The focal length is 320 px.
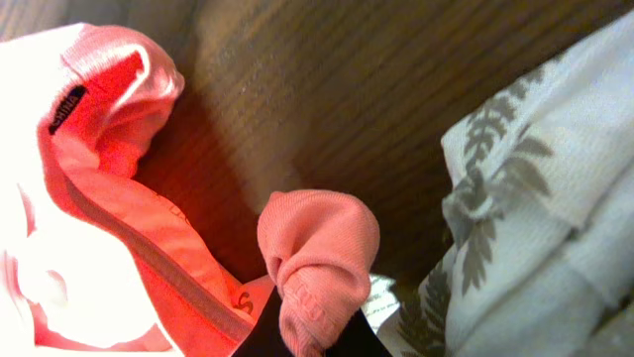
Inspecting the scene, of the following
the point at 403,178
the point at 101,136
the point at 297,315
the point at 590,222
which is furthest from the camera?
the point at 101,136

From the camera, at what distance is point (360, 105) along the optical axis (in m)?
0.09

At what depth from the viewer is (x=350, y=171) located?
96 mm

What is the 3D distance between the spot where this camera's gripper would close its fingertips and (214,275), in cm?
4.3

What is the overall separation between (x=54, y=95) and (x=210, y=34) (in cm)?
5.1

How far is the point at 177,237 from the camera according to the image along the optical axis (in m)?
0.12

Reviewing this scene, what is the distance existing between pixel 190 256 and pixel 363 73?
0.09 meters

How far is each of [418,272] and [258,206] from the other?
2.22 inches

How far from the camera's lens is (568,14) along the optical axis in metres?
0.07

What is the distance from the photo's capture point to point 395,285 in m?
0.10

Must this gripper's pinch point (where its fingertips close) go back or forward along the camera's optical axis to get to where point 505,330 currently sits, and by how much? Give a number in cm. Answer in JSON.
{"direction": "back", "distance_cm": 4.9}

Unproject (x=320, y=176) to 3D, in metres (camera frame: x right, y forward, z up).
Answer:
(0.002, 0.100, 0.000)

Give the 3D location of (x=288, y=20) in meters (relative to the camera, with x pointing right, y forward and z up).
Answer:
(-0.007, 0.091, 0.045)

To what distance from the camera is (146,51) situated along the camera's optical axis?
3.85 inches

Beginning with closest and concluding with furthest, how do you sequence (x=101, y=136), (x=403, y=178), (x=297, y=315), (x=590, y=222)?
(x=590, y=222)
(x=297, y=315)
(x=403, y=178)
(x=101, y=136)

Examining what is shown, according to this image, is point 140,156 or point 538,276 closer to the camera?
point 538,276

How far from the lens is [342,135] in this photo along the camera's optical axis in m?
0.09

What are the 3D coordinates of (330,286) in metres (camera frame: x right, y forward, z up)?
(0.004, 0.071, -0.024)

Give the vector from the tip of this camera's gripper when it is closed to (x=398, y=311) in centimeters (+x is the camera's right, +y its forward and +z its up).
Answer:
(2.3, -0.8, -0.2)

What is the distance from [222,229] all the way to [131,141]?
0.155 ft

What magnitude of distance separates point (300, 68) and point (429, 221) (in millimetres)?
57

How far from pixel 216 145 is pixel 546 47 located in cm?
9.7

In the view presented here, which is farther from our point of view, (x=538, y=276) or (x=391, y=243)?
(x=391, y=243)

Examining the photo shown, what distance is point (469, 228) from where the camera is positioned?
0.05 meters

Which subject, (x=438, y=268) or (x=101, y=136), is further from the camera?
(x=101, y=136)

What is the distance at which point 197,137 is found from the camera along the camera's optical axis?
0.12 meters

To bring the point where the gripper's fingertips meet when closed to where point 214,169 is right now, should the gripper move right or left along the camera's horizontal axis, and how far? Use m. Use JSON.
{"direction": "left", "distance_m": 0.036}
